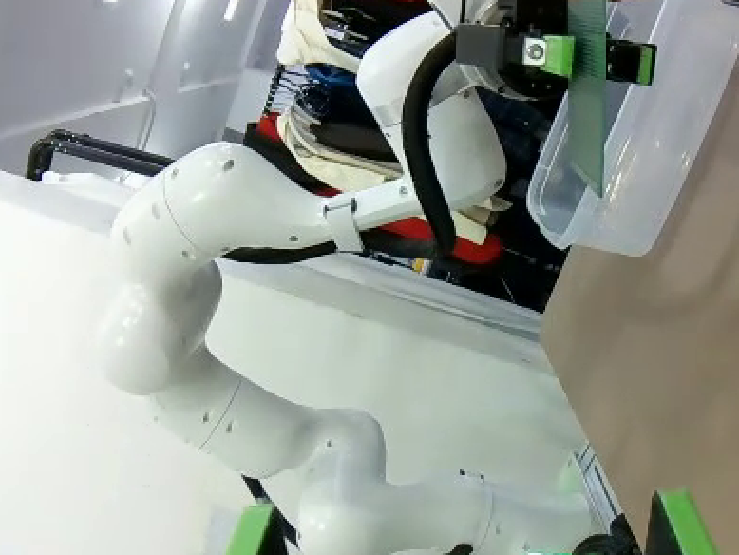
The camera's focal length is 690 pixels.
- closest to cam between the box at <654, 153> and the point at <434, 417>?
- the box at <654, 153>
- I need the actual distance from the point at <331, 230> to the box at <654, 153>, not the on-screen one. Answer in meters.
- about 0.320 m
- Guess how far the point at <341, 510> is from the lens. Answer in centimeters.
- about 80.1 cm
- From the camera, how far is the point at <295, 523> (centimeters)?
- about 84.0 cm
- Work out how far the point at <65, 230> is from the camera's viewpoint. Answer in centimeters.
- about 188.7 cm
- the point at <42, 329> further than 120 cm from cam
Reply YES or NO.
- YES
